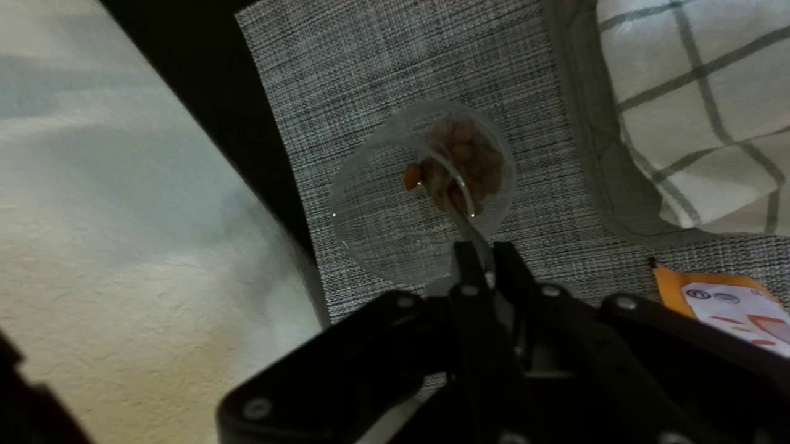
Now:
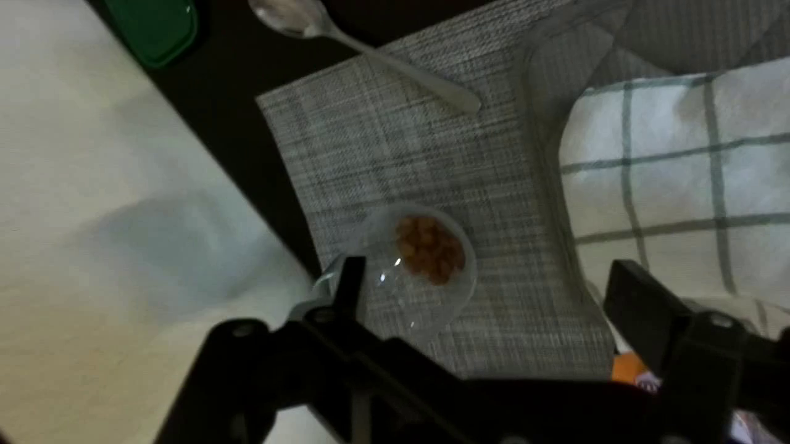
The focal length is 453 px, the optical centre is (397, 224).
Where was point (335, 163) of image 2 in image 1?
[326, 85]
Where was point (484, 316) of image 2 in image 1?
hidden
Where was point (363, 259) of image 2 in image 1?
on the gripper
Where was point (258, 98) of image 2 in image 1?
[238, 15]
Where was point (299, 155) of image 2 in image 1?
[284, 80]
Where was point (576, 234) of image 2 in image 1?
[622, 98]
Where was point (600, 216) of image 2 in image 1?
[652, 66]
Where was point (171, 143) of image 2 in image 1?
[131, 77]
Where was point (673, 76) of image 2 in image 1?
out of view
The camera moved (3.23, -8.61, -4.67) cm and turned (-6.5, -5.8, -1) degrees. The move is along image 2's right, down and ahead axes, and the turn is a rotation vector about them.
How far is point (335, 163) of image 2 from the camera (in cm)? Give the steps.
In image 1: (326, 85)
Lens distortion: small
Corrected for the turn = (326, 85) rotated by (6.5, 5.8, 1) degrees = (373, 27)
Shift in y = 27 - 163 = -136 px
Pixels from centre = 27 - 224 = -197 px
Depth = (focal length · move down - pixels from centre · move ahead) / shift = (453 · (-8.61) - (-197) · (-4.67)) / (-136) = (-3900.33 - 919.99) / (-136) = -4820.32 / (-136) = 35.4 cm
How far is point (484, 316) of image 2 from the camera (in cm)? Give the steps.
In image 1: hidden, so can't triangulate
Depth ≈ 35.3 cm
